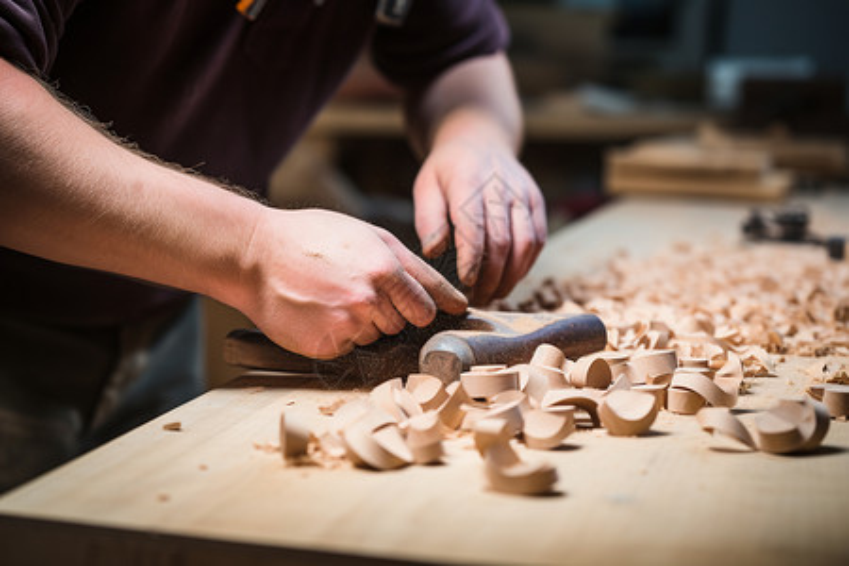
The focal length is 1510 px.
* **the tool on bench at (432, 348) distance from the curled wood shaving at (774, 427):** 23 cm
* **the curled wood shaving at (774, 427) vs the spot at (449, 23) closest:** the curled wood shaving at (774, 427)
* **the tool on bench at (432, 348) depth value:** 101 cm
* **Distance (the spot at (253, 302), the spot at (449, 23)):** 55 cm
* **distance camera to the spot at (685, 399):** 98 cm
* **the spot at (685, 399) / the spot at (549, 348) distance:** 11 cm
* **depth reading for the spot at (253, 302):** 101 cm
